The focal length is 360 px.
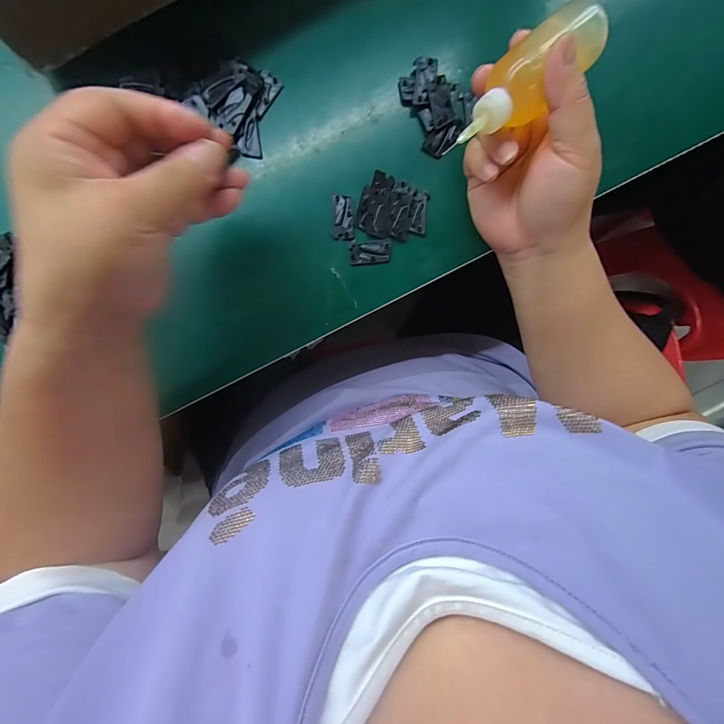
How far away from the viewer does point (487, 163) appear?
237 mm

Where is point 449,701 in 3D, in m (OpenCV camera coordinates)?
(0.036, 0.138, 0.148)

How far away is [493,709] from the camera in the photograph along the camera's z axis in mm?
144

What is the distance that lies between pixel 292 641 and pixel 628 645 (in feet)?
0.439

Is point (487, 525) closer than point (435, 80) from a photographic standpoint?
Yes

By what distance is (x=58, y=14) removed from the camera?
223 millimetres

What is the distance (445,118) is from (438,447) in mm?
246

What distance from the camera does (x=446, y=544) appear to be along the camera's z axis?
18.7cm

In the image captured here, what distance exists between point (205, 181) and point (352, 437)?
180mm

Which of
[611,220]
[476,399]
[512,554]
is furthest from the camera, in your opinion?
[611,220]

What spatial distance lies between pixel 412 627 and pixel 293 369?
0.362 metres

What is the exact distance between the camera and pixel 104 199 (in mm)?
156

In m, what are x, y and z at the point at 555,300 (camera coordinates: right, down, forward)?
(0.150, -0.048, 0.282)

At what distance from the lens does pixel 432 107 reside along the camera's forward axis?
0.278 meters

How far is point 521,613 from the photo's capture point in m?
0.158

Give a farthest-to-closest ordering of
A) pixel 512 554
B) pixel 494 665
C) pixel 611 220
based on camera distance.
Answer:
pixel 611 220, pixel 512 554, pixel 494 665

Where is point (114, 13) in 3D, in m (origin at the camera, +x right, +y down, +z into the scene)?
(-0.163, -0.230, 0.239)

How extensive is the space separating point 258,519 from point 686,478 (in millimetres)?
231

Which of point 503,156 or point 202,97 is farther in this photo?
point 202,97

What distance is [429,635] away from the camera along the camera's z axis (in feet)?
0.548

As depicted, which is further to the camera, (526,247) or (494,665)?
(526,247)

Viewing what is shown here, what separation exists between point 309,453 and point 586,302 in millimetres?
232

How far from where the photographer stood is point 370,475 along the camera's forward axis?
20.7cm
